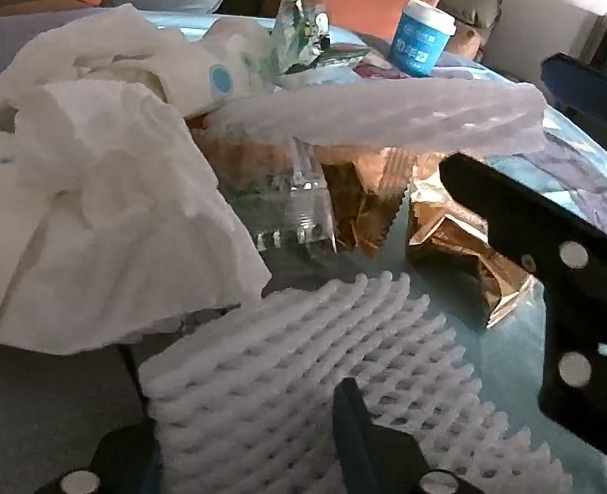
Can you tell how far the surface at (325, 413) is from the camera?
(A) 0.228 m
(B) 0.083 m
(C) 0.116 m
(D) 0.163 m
C
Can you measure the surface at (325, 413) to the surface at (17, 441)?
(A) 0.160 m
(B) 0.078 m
B
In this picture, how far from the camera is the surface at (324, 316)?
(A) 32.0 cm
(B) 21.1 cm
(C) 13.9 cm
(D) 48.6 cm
C
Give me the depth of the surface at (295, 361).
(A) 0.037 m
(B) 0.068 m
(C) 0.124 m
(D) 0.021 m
C
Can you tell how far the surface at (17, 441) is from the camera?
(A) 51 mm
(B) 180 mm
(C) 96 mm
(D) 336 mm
C
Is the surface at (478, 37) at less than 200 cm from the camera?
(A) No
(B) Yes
B
